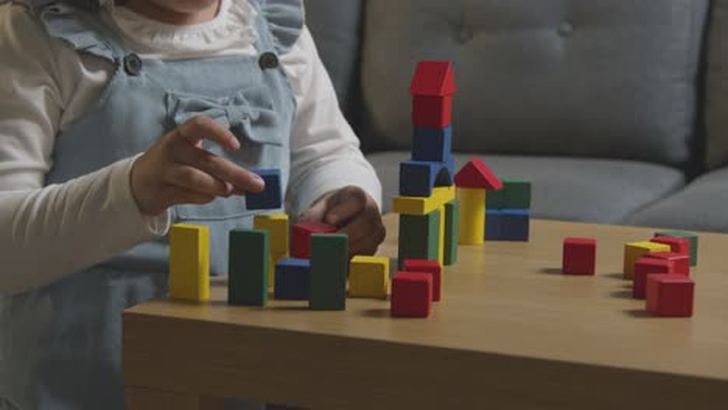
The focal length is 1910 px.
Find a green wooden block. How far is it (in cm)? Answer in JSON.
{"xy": [248, 267], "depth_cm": 154.1}
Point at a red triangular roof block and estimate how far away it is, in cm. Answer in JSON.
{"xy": [476, 176], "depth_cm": 180.0}
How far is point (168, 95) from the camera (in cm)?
180.0
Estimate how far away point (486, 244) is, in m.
1.814
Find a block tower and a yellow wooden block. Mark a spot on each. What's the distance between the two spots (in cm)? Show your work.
Block tower: at (430, 171), depth ≈ 161.8 cm
Yellow wooden block: at (190, 263), depth ≈ 155.8 cm
Difference across the image ≈ 21.2 cm
Depth difference = 161.8 - 155.8 = 6.0 cm
Straight-line distance = sqrt(difference across the image^2 + depth difference^2) = sqrt(21.2^2 + 6.0^2) = 22.0 cm
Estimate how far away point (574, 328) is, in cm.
149.2
